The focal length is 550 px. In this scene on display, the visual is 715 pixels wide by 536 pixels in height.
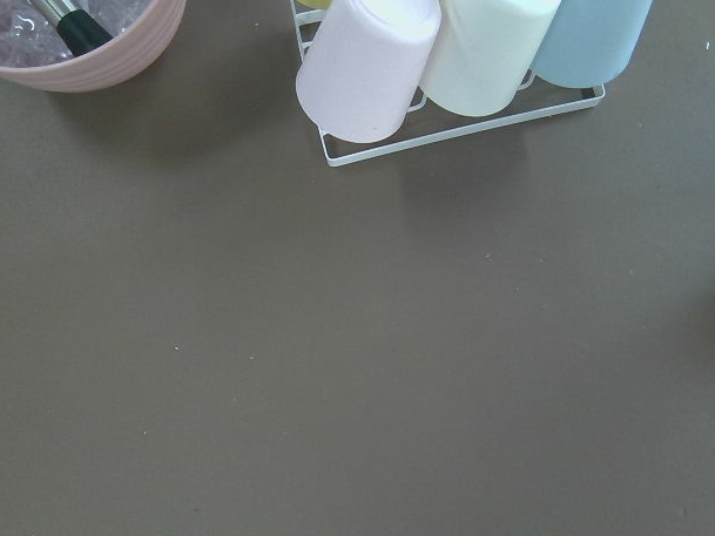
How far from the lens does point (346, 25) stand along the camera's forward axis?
0.286 meters

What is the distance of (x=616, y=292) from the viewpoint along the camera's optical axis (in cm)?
41.1

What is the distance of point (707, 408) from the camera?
0.395 metres

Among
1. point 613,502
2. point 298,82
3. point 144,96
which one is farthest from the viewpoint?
point 144,96

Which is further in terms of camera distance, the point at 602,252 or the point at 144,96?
the point at 144,96

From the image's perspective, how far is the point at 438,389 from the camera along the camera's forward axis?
402 mm

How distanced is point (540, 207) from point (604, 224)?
0.164 feet

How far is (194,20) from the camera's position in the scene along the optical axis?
461 millimetres

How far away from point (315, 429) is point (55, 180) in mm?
286

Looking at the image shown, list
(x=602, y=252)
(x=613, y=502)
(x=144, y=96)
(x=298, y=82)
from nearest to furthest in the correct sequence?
(x=298, y=82) < (x=613, y=502) < (x=602, y=252) < (x=144, y=96)

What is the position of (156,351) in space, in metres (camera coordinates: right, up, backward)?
(-0.151, -0.063, -0.413)

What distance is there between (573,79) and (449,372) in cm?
21.8

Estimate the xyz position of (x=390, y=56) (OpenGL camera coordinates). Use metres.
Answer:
(0.018, 0.113, -0.291)

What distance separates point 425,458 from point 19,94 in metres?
0.437

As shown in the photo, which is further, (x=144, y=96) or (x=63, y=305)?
(x=144, y=96)

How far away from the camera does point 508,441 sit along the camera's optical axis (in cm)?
39.5

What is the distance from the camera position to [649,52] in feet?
1.462

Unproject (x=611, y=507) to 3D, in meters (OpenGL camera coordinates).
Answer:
(0.180, -0.170, -0.385)

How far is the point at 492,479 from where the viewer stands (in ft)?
1.281

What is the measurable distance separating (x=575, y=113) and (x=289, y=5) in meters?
0.254

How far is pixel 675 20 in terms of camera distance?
450mm

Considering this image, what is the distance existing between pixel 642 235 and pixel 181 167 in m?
0.366
